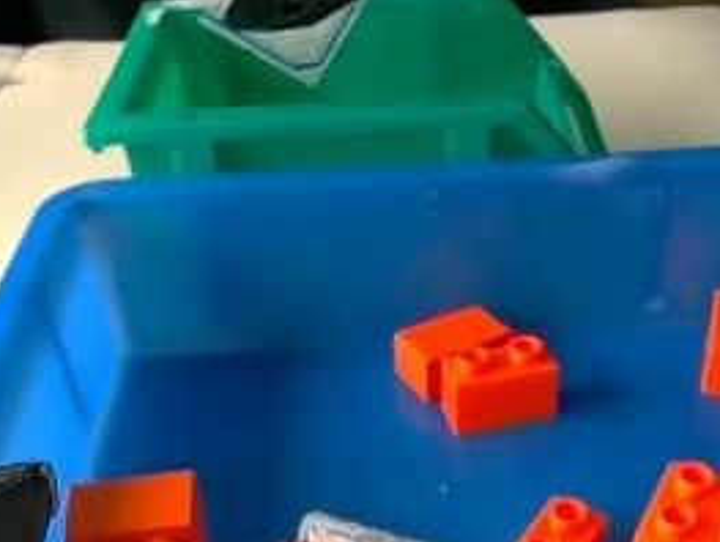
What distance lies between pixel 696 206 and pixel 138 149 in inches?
6.73

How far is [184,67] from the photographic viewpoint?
44.0 cm

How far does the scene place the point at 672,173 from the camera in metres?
0.33

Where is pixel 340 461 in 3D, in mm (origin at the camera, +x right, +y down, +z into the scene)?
(-6, 53, 298)

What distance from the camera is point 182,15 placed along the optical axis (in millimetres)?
437

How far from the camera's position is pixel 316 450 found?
0.991 feet

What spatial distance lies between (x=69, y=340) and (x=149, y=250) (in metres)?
0.04

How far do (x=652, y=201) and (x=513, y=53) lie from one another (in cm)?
13.2

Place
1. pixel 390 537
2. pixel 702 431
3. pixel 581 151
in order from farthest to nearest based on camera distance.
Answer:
pixel 581 151
pixel 702 431
pixel 390 537

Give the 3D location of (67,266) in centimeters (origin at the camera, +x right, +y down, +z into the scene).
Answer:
(-8.5, -0.1, 31.2)

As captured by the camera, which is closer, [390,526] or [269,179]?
[390,526]

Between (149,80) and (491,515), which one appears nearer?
(491,515)

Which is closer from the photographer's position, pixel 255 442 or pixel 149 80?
pixel 255 442

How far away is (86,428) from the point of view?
30.5 centimetres

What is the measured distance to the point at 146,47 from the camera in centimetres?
39.3

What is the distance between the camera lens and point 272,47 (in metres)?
0.44

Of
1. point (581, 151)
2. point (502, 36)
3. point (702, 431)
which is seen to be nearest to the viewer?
point (702, 431)

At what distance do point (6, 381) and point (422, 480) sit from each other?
0.11 metres

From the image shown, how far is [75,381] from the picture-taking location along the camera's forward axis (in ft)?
0.99

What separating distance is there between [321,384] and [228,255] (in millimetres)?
49

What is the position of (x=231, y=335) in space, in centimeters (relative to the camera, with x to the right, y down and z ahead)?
(-4.1, 2.1, 34.3)

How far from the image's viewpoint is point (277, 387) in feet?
1.08

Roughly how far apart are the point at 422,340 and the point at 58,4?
0.59 meters
